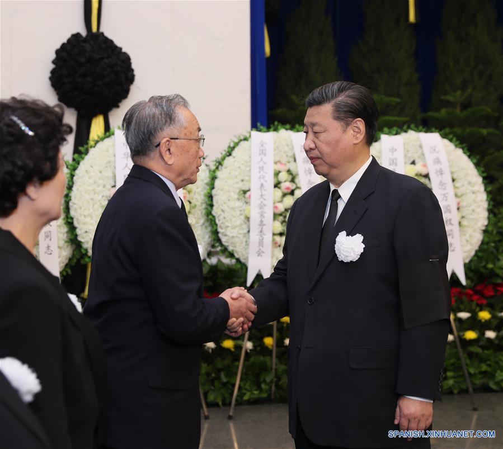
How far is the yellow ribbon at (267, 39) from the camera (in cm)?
625.4
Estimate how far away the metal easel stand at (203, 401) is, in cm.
413.3
